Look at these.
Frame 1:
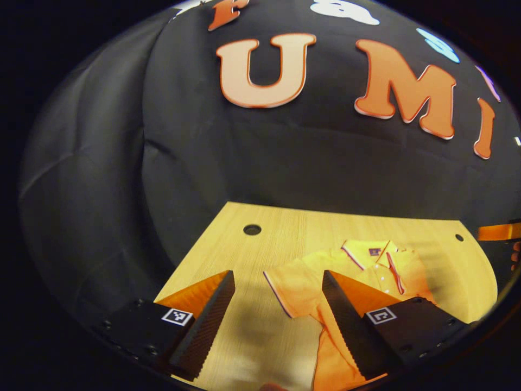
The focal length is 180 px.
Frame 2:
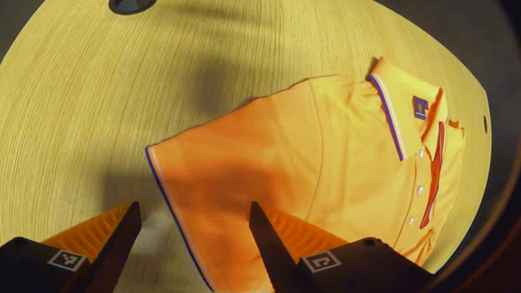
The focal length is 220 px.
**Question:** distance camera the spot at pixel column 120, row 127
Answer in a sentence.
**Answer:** The spot at pixel column 120, row 127 has a depth from the camera of 0.148 m.

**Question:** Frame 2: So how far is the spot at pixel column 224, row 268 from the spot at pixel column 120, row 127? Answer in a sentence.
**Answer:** The spot at pixel column 224, row 268 and the spot at pixel column 120, row 127 sit about 0.158 m from each other.

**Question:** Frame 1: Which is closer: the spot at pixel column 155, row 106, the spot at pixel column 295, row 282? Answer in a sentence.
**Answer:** Of the two, the spot at pixel column 155, row 106 and the spot at pixel column 295, row 282, the one nearest the camera is the spot at pixel column 295, row 282.

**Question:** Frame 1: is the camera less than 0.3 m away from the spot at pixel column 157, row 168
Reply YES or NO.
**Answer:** NO

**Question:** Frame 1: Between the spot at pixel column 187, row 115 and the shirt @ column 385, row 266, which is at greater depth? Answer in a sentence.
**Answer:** Comparing how far the spot at pixel column 187, row 115 and the shirt @ column 385, row 266 are from the camera, the farther is the spot at pixel column 187, row 115.

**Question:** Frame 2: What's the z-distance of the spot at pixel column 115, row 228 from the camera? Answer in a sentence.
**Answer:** The distance between the lens and the spot at pixel column 115, row 228 is 0.098 m.

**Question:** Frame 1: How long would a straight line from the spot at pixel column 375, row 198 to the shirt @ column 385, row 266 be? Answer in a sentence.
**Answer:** Taking depth into account, the spot at pixel column 375, row 198 and the shirt @ column 385, row 266 are 0.304 m apart.

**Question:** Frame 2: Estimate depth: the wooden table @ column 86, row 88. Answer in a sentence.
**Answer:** From the lens, the wooden table @ column 86, row 88 is about 0.142 m away.

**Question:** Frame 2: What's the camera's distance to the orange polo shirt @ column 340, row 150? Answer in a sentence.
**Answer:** Looking through the camera, the orange polo shirt @ column 340, row 150 is about 0.196 m away.

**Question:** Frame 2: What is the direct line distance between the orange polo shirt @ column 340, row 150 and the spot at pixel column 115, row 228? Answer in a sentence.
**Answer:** The Euclidean distance from the orange polo shirt @ column 340, row 150 to the spot at pixel column 115, row 228 measures 0.187 m.

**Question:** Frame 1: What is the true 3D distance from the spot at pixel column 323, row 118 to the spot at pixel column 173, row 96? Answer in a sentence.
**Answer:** distance from the spot at pixel column 323, row 118 to the spot at pixel column 173, row 96 is roughly 0.537 m

